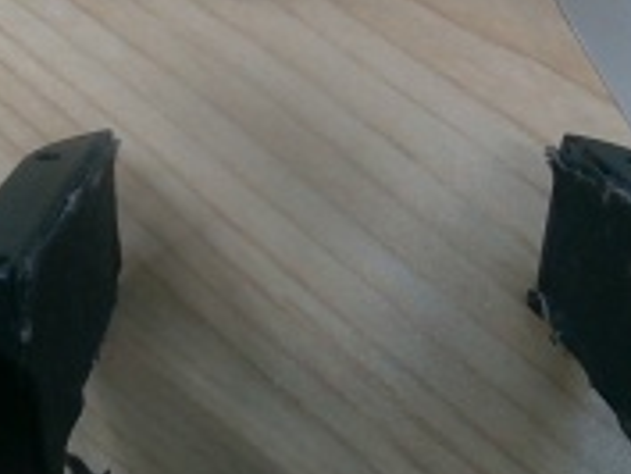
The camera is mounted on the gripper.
sensor-to-pixel [497, 48] distance: 12.8 cm
viewer distance to pixel [454, 301]: 10.9 cm
camera range to pixel [368, 151]: 11.8 cm
farther-by pixel [379, 48] vs pixel [607, 201]: 4.4 cm
closer to camera (pixel [151, 361] vs pixel [1, 276]): Pixel [1, 276]
